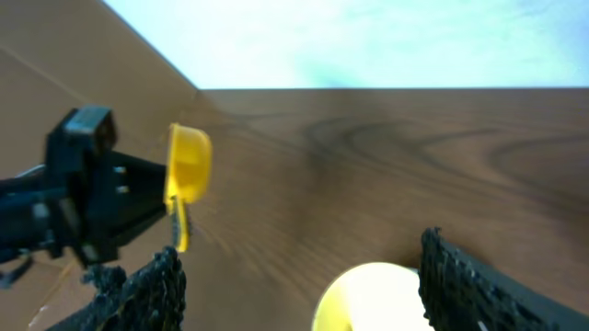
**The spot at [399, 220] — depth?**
It's roughly 364 millimetres from the lens.

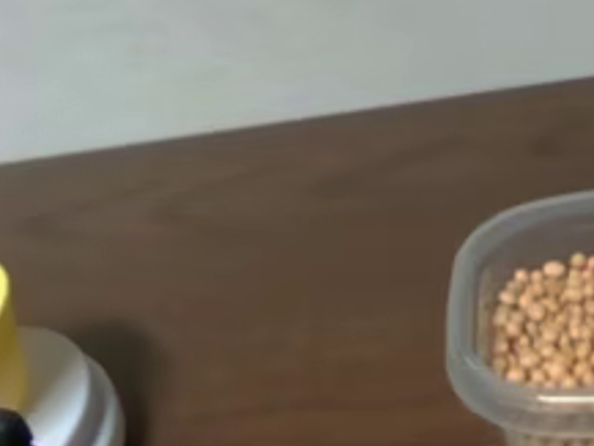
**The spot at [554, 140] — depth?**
It's roughly 525 millimetres from the lens.

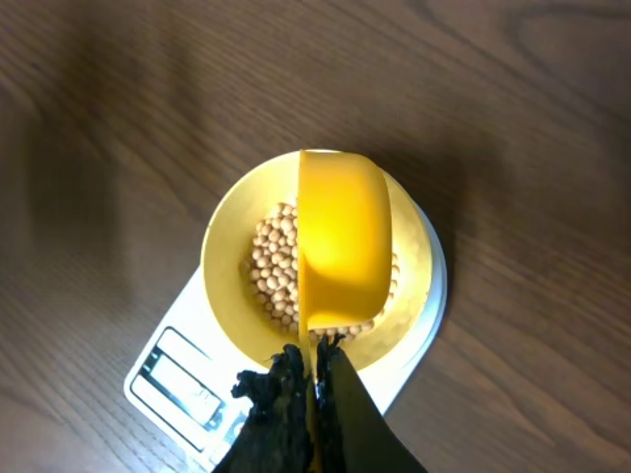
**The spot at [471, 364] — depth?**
It's roughly 278 millimetres from the lens.

